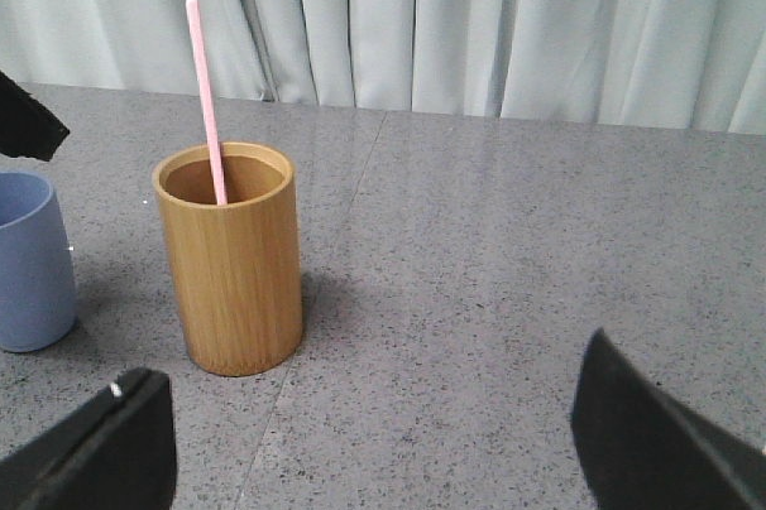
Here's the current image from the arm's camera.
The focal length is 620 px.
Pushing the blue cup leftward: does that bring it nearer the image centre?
no
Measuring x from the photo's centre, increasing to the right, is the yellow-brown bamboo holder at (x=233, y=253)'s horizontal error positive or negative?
negative
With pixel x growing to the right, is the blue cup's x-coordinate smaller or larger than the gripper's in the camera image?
smaller
